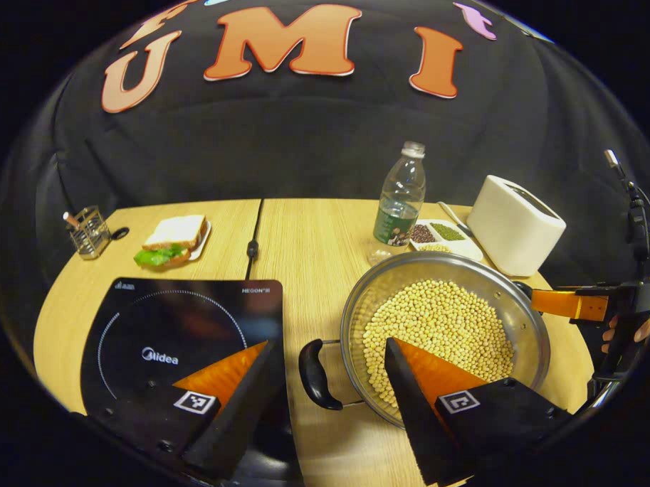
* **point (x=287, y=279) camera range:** 35 cm
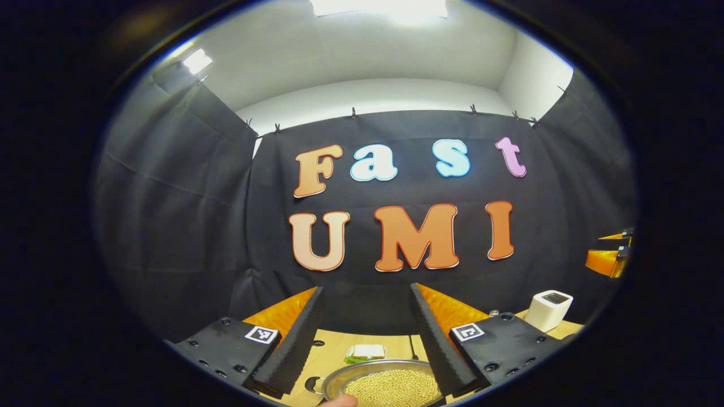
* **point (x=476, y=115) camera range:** 80 cm
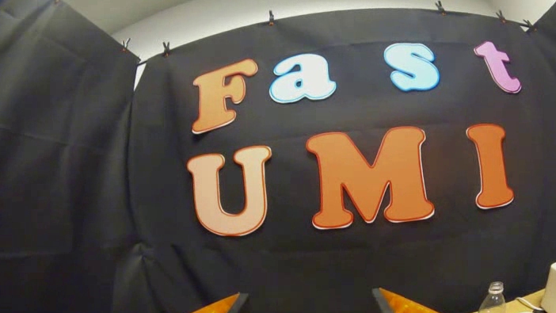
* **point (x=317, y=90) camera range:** 79 cm
